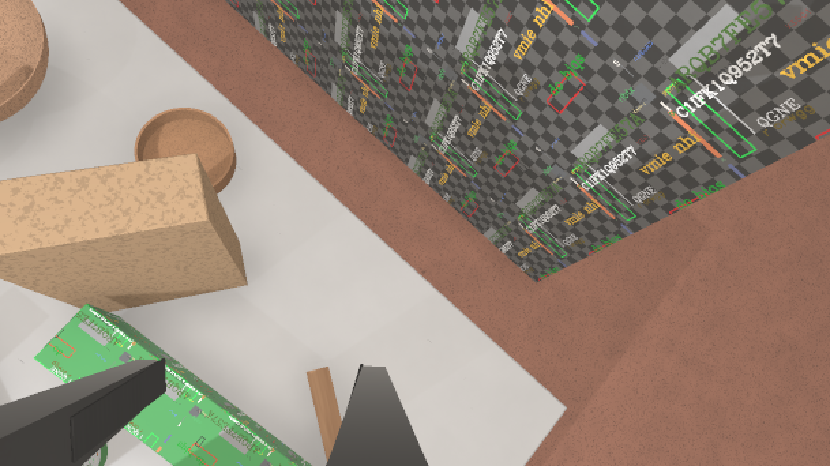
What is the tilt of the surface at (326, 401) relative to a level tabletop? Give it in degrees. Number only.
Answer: 0
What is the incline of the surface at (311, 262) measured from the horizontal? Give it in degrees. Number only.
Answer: 0
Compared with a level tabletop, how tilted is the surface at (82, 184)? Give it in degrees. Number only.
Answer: 0
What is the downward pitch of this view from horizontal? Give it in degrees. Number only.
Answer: 70
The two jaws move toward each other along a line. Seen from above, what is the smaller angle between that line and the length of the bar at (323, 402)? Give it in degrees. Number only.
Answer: 73
